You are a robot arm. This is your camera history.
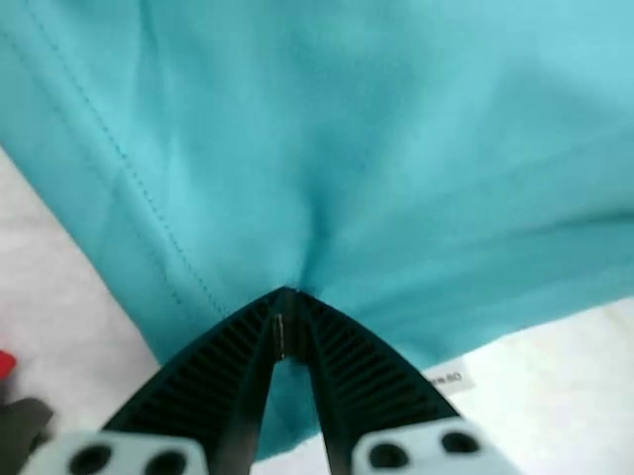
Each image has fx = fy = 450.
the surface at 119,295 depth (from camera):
124 mm.
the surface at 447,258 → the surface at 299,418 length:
66 mm.
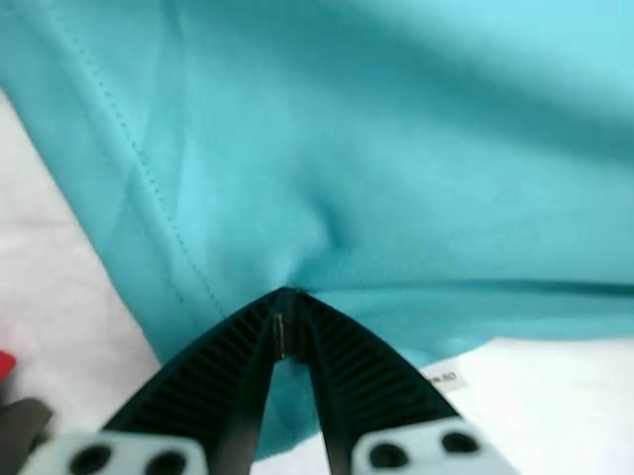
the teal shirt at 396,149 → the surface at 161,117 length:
67 mm.
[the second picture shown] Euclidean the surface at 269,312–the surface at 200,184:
42 mm.
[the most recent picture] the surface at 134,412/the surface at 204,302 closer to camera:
The surface at 134,412.
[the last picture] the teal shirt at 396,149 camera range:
133 mm.
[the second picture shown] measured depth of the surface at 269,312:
117 mm.
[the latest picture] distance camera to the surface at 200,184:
127 mm.
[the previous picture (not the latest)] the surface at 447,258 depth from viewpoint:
133 mm.
